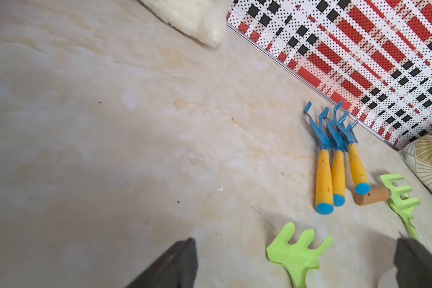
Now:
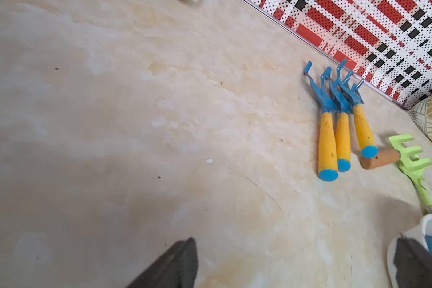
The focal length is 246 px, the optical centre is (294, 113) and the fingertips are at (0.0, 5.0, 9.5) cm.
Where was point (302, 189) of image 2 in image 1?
[300, 220]
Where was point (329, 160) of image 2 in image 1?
[325, 195]
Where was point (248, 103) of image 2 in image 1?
[255, 138]
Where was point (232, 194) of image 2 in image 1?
[239, 221]
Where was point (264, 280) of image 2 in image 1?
out of view
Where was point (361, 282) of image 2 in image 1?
out of view
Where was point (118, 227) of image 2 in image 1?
[142, 245]
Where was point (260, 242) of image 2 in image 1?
[262, 268]
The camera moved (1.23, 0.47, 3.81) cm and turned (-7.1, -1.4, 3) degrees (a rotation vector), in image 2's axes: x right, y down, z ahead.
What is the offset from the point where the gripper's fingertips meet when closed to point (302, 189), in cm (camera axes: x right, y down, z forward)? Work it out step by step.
Same point in image 1: (300, 220)
Lens distortion: small
Without the rotation = (300, 220) rotated by (7.1, 1.4, -3) degrees = (310, 185)
Parallax in x = 310 − 302 = 8 px, too small to triangulate
Depth ≈ 29.1 cm
Right of the camera ≈ 0.9 cm
Down from the camera ≈ 8.4 cm
From the fingertips = (right, down, depth) − fingertips = (0.9, 8.4, 29.1) − (0.0, 5.0, 9.5) = (0.9, 3.4, 19.6) cm
Between the fingers? no
